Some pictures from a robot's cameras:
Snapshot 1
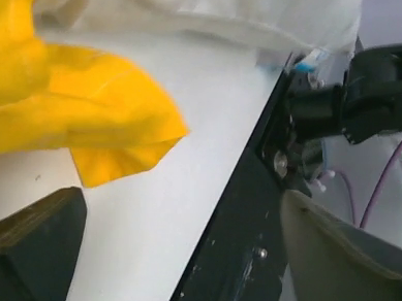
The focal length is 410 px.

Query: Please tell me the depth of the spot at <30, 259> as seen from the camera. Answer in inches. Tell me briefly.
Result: Looks like 4.0 in.
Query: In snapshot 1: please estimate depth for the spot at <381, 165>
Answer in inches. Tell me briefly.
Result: Looks like 30.3 in.
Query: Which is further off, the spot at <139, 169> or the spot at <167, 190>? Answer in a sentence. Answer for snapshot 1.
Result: The spot at <167, 190> is more distant.
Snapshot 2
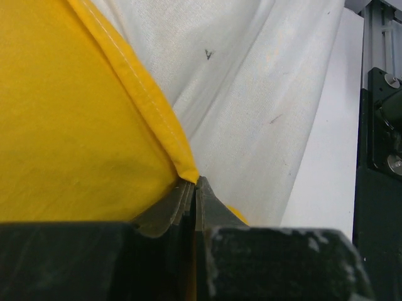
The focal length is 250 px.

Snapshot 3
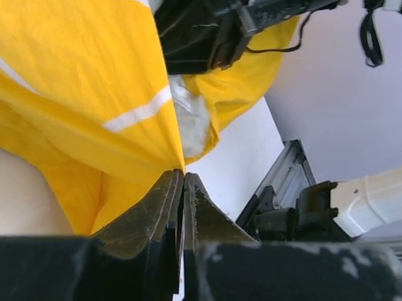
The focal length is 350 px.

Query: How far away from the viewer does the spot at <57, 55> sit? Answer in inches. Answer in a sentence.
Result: I'd estimate 5.7 in.
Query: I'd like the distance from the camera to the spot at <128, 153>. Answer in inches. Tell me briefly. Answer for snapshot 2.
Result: Around 5.0 in.
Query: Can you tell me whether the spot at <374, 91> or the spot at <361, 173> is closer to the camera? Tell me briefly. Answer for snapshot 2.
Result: Going with the spot at <361, 173>.
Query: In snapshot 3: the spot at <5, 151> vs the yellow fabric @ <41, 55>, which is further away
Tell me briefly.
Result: Looks like the spot at <5, 151>.
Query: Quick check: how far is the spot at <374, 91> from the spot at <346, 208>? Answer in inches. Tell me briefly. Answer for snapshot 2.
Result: roughly 8.3 in
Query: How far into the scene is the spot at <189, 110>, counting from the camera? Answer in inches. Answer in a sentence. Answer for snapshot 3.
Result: Its depth is about 12.1 in.
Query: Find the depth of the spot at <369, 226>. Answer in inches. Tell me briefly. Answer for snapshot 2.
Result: 11.0 in from the camera.
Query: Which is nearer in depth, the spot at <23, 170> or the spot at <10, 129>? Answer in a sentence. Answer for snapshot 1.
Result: The nearer one is the spot at <10, 129>.
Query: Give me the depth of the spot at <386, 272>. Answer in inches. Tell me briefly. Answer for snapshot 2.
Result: Estimated at 10.3 in.
